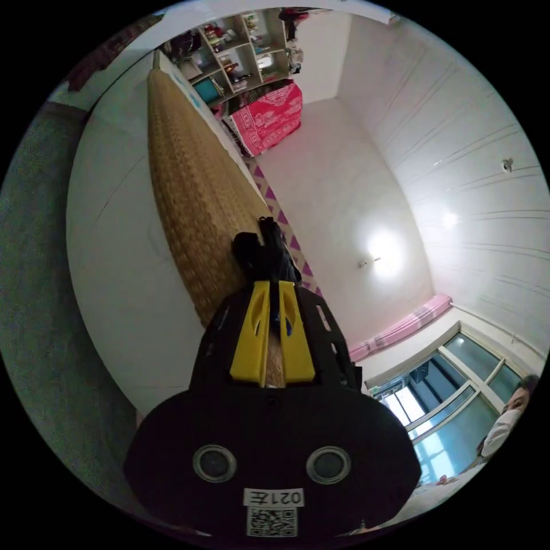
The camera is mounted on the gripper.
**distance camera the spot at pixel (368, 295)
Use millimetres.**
That's 2110mm.

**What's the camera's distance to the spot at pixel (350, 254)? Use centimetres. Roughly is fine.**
Estimated at 205cm.

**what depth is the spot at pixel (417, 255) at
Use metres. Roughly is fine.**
The spot at pixel (417, 255) sits about 1.84m away.

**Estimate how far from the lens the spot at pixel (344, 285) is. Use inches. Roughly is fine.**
Roughly 84in.

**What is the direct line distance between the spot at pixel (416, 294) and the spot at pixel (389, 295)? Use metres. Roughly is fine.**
That's roughly 0.51m.

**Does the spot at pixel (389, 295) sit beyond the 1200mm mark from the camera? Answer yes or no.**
yes

